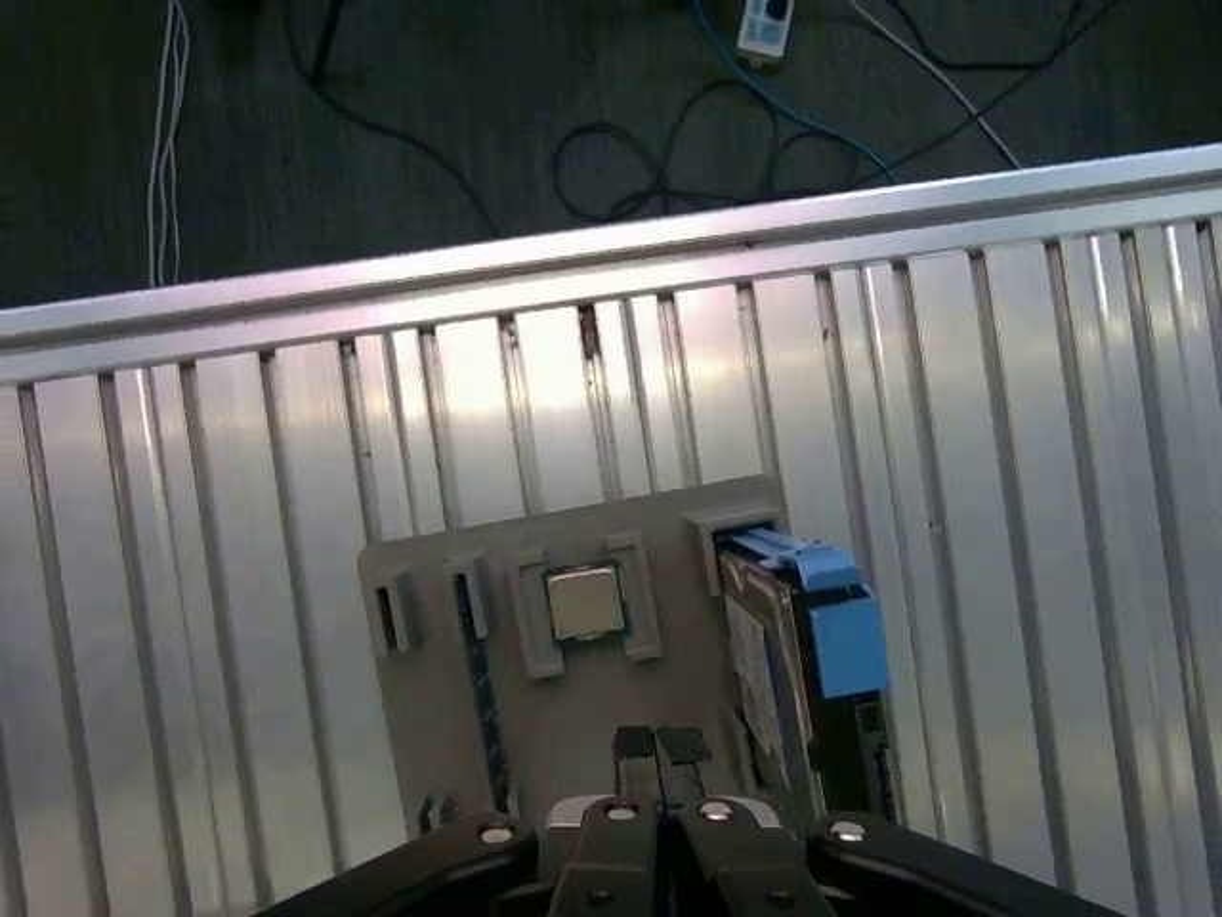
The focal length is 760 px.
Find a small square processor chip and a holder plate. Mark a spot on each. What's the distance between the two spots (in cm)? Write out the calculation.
Small square processor chip: at (583, 604), depth ≈ 35.3 cm
Holder plate: at (438, 688), depth ≈ 36.4 cm
Gap in the image plane ≈ 8.2 cm
Depth gap = 36.4 − 35.3 = 1.1 cm
Straight-line distance = √(gap in the image plane² + depth gap²) = √(8.2² + 1.1²) = 8.3 cm
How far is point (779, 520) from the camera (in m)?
0.366
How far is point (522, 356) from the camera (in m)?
0.375
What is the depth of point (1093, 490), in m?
0.383
